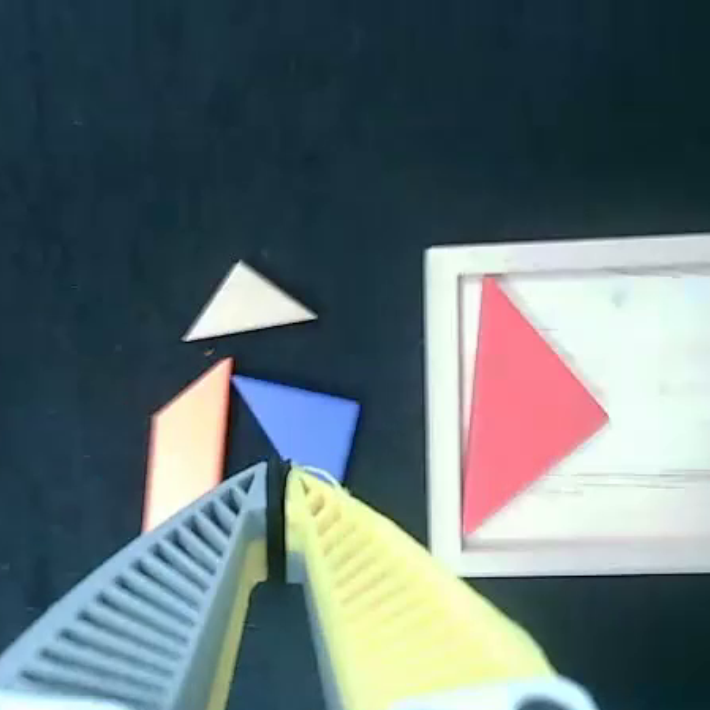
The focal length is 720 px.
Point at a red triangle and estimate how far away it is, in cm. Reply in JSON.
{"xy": [532, 410], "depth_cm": 25.4}
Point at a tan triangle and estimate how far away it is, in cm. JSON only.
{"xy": [247, 301], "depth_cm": 25.5}
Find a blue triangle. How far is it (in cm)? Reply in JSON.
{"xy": [307, 426], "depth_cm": 25.7}
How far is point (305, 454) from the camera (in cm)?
25.8
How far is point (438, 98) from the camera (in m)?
0.25
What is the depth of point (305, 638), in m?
0.27
